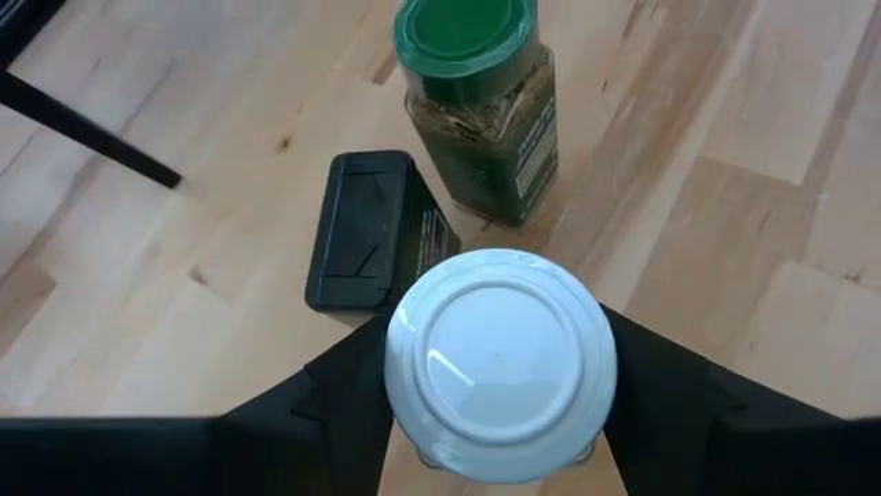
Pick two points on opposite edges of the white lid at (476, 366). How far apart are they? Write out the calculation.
Real span: about 4.4 cm
Opposite edges: (386, 366), (616, 366)
Span in the image = 616 - 386 = 230 px
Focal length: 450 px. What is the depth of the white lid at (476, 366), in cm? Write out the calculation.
Distance = focal length * real span / span in the image = 450 * 4.4 / 230 = 8.6 cm
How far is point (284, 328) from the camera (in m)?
0.235
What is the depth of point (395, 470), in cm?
19.7
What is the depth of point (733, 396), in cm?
6.3
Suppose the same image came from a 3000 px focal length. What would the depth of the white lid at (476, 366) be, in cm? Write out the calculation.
Distance = focal length * real span / span in the image = 3000 * 4.4 / 230 = 57.4 cm
